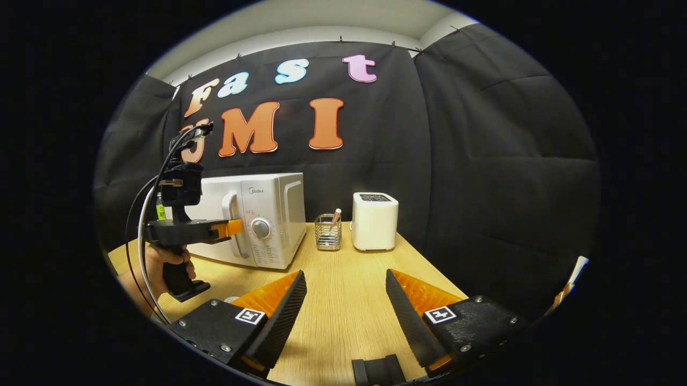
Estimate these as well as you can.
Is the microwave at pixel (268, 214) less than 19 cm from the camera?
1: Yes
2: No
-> 2
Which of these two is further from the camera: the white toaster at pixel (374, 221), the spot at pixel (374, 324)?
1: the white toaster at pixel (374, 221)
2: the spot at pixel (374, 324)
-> 1
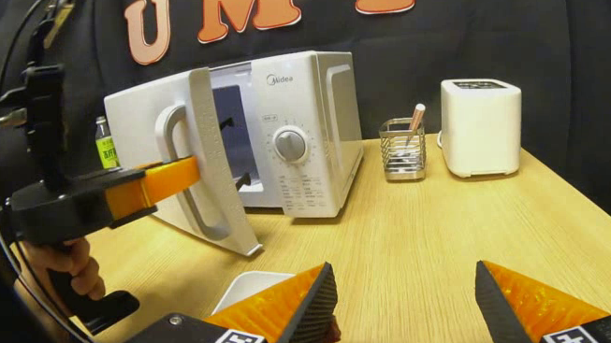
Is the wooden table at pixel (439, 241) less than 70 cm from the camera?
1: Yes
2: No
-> 1
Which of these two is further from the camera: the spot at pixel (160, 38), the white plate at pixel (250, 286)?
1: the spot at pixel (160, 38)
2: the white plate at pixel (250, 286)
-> 1
